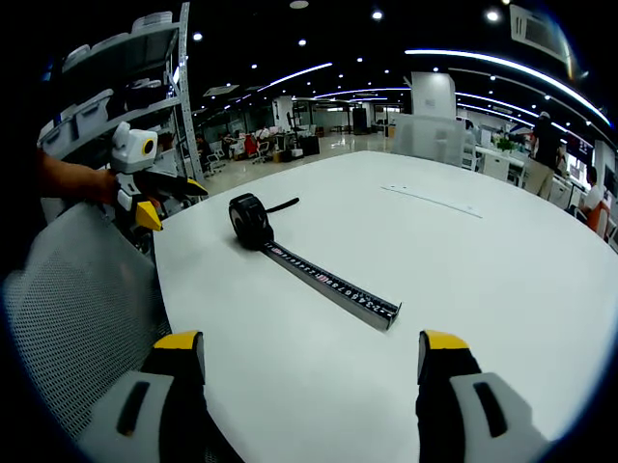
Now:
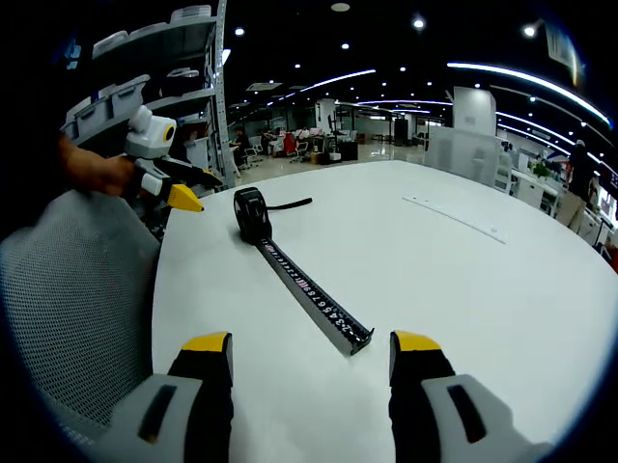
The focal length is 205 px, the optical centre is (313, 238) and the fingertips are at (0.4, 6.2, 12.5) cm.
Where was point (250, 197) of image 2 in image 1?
[250, 203]
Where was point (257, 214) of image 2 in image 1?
[259, 220]
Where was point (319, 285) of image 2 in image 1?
[338, 276]
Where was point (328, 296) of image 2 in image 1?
[351, 284]
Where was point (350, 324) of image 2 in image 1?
[378, 304]
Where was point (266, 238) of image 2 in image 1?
[269, 242]
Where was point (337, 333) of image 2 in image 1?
[370, 314]
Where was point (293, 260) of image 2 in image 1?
[304, 259]
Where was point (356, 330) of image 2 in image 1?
[386, 308]
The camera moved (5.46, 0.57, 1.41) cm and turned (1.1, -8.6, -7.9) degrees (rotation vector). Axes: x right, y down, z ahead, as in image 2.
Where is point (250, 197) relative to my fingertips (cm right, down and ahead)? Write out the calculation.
Same point in image 1: (250, 203)
Lens distortion: small
With the camera's turn undone = (250, 203) rotated by (-1.1, 8.6, 7.9) degrees = (287, 202)
Shift in x = 287 - 250 = 37 px
Pixels from centre = 287 - 313 = -26 px
Depth = (focal length * move right - pixels from centre * move ahead) / shift = (205 * 5.46 - (-26) * 1.41) / 37 = (1119.3 - (-36.66)) / 37 = 1155.96 / 37 = 31.2 cm
Right of the camera: about -10.1 cm
Down from the camera: about -6.6 cm
From the fingertips = (right, down, depth) - fingertips = (-10.1, -6.6, 31.2) - (0.4, 6.2, 12.5) = (-10.5, -12.8, 18.7) cm
Is that point where the fingertips would close? no
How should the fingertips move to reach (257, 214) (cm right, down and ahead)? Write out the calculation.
Same point in image 1: (259, 220)
Lens distortion: small
With the camera's turn undone = (259, 220) rotated by (-1.1, 8.6, 7.9) degrees = (293, 219)
Shift in x = 293 - 257 = 36 px
Pixels from centre = 293 - 313 = -20 px
Depth = (focal length * move right - pixels from centre * move ahead) / shift = (205 * 5.46 - (-20) * 1.41) / 36 = (1119.3 - (-28.2)) / 36 = 1147.5 / 36 = 31.9 cm
Right of the camera: about -9.1 cm
Down from the camera: about -3.8 cm
From the fingertips = (right, down, depth) - fingertips = (-9.1, -3.8, 31.9) - (0.4, 6.2, 12.5) = (-9.5, -10.0, 19.4) cm
Is that point where the fingertips would close? no
